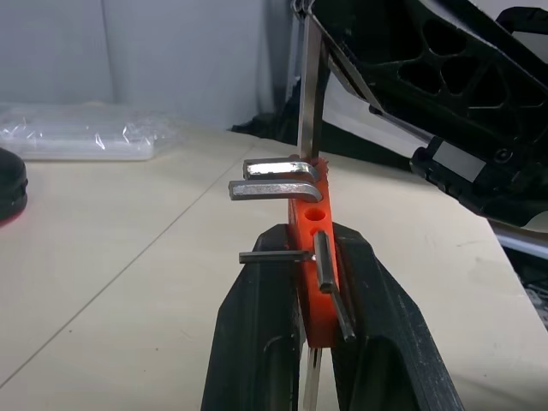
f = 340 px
Query: What's the depth to the point at 485,379?
1: 49.5 cm
2: 12.5 cm
3: 24.9 cm
4: 98.5 cm
Result: 3
Query: Is the point at 90,309 more remote from the camera than the point at 200,180?
1: Yes
2: No
Result: 2
Query: Depth-wise, the point at 500,360 or the point at 478,110: which comes first?
1: the point at 500,360
2: the point at 478,110
Result: 2
Query: Could you check if the hex key holder at pixel 320,318 is closer to the camera than 3 cm?
1: Yes
2: No
Result: 2
Query: Depth reading at the point at 259,180?
1: 15.7 cm
2: 7.6 cm
Result: 2
